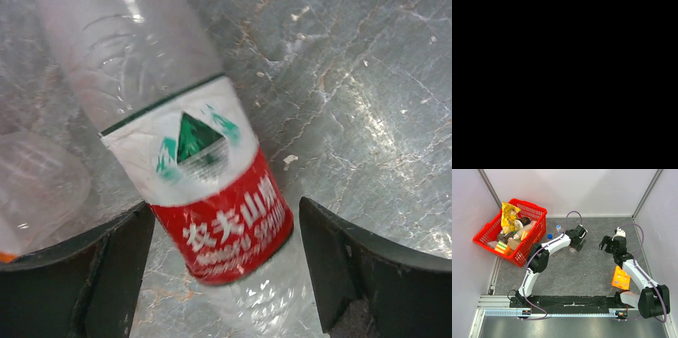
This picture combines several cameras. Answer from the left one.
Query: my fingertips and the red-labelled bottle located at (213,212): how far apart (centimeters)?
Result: I estimate 3.8cm.
